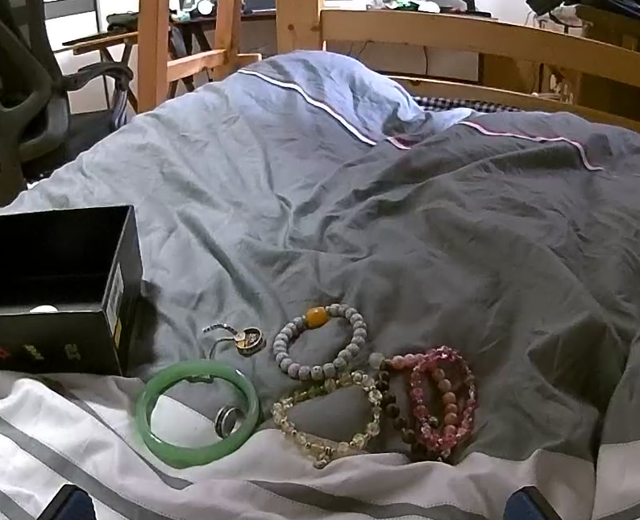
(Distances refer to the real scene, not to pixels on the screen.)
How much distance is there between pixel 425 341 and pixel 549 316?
0.091 meters

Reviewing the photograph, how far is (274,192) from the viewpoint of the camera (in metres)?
0.523

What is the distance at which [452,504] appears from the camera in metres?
0.207

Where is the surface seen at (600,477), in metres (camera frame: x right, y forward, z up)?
(0.148, 0.211, -0.105)

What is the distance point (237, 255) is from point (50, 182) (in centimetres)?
26.2

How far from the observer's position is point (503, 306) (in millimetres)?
348

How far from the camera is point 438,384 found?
0.296m

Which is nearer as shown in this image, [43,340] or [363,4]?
[43,340]

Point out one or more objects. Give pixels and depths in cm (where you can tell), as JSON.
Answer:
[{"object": "rumpled grey duvet", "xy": [463, 214], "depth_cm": 43.2}, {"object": "clear yellow bead bracelet", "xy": [327, 418]}, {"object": "office chair", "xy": [11, 69], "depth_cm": 125.9}, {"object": "grey bead bracelet", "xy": [322, 343]}, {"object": "small metal charm", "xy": [245, 341], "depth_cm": 33.0}, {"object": "green bangle", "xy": [197, 412]}]

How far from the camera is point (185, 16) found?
72.23 inches

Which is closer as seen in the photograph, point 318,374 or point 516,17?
point 318,374

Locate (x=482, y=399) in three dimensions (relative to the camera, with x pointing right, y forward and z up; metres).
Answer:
(0.101, 0.287, -0.083)

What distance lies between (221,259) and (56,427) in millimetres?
193

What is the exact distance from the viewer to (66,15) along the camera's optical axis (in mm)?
2223

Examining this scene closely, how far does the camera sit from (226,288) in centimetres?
37.9

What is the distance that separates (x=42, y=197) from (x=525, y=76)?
1.884 meters

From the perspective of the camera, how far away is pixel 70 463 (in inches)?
8.70

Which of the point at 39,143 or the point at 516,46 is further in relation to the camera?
the point at 39,143
